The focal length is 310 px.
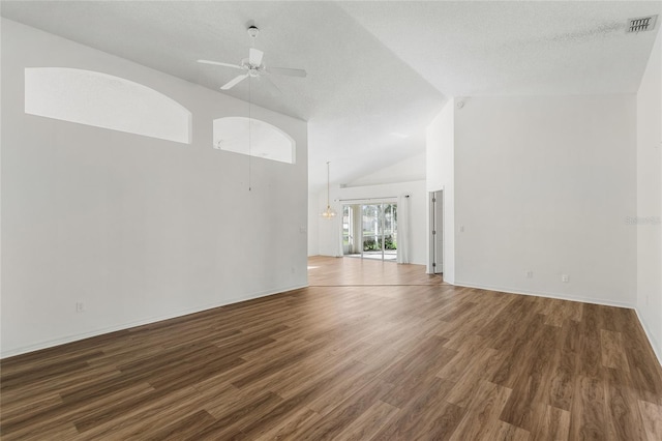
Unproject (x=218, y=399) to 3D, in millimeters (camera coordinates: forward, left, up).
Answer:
(2328, 854, -1358)

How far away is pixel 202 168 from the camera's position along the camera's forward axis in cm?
473

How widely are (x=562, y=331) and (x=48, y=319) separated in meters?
5.93

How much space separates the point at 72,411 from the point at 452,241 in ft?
20.1

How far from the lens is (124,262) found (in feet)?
12.8

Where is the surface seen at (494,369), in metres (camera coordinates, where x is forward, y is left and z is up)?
(2.78, -1.49, -1.35)

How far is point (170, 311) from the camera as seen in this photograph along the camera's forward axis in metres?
4.33

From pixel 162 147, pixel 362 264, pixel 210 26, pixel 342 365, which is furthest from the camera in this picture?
pixel 362 264

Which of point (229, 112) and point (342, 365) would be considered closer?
point (342, 365)

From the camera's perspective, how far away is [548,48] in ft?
12.5

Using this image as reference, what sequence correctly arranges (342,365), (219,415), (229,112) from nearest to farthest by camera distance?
(219,415) → (342,365) → (229,112)

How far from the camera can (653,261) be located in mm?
3531

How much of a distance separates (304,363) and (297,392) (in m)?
0.49

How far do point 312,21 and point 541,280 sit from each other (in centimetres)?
552

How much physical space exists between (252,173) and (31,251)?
10.0 feet

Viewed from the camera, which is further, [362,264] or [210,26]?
[362,264]

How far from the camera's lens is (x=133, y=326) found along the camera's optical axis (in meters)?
3.95

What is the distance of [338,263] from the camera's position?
10.2 meters

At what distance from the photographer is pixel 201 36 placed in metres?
3.63

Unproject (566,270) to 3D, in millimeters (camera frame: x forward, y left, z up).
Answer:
(5219, -4014, -856)

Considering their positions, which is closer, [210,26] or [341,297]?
[210,26]

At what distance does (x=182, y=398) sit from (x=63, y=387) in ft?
3.57

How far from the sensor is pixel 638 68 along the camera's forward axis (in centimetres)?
405
